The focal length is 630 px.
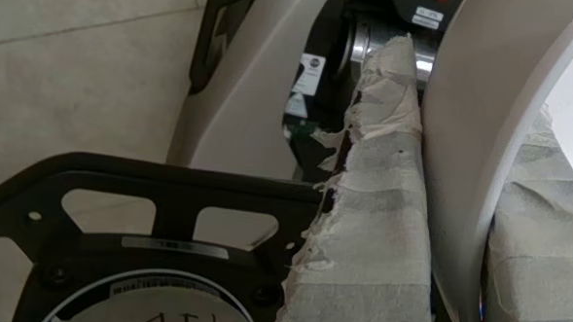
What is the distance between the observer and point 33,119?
1.133 meters

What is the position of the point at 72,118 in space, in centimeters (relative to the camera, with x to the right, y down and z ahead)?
(-35.7, -7.6, 113.9)

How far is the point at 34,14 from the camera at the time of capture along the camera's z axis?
104.5 cm

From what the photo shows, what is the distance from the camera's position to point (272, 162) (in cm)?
94.7

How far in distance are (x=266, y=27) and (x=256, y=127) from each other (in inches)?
5.86

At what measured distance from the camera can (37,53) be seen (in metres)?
1.077

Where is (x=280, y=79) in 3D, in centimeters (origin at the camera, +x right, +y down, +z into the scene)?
(-0.6, -11.5, 89.1)

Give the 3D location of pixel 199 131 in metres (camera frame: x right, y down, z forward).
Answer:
(-0.118, -0.043, 0.923)

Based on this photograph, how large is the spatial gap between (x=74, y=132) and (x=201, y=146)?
0.334 meters

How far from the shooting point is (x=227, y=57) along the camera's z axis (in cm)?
88.6

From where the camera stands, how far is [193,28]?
108.1cm

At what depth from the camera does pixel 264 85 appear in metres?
0.892

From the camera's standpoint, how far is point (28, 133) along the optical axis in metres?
1.145

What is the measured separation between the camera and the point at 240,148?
0.933 meters
